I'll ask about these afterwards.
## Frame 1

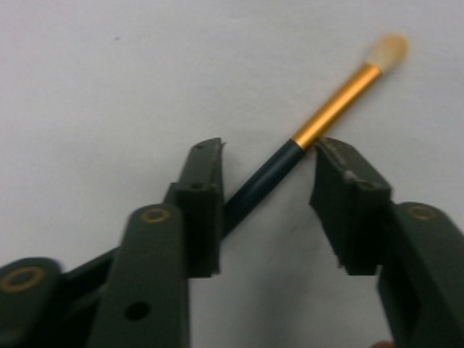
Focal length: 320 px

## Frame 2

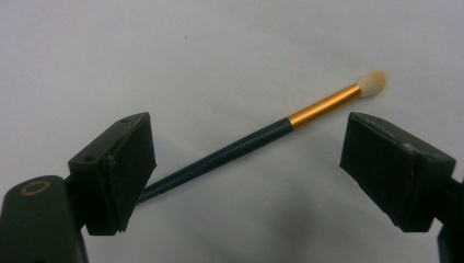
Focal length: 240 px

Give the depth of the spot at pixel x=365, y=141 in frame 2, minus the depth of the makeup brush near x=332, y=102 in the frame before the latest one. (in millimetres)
-23 mm
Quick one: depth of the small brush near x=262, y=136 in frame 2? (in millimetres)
roughly 115 mm
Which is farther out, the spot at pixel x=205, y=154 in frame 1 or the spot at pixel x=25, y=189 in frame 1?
the spot at pixel x=25, y=189 in frame 1
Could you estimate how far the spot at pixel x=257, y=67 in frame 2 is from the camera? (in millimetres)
roughly 122 mm
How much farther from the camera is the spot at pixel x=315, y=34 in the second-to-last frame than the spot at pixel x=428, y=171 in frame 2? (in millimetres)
45 mm
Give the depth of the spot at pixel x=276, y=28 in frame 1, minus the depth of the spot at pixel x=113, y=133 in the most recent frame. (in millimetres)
28 mm
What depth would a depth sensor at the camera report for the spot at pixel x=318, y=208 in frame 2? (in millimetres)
roughly 115 mm
